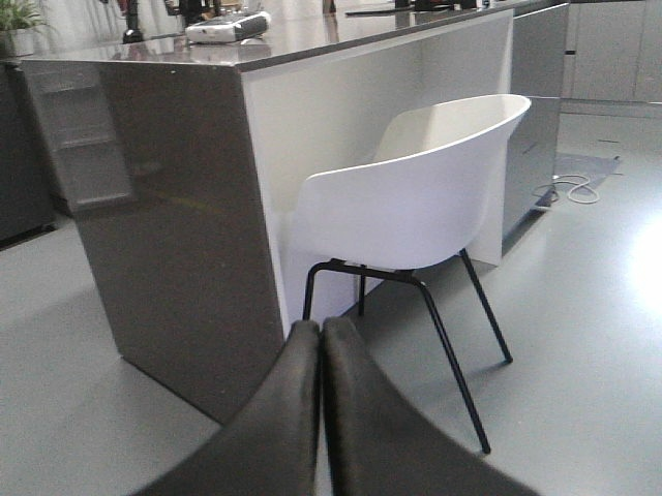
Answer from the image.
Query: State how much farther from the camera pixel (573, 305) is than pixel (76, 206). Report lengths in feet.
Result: 0.9 feet
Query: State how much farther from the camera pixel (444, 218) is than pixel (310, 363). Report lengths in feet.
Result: 3.0 feet
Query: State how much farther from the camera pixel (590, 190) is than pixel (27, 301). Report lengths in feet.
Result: 1.6 feet
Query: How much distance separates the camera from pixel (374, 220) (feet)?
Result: 3.4 feet
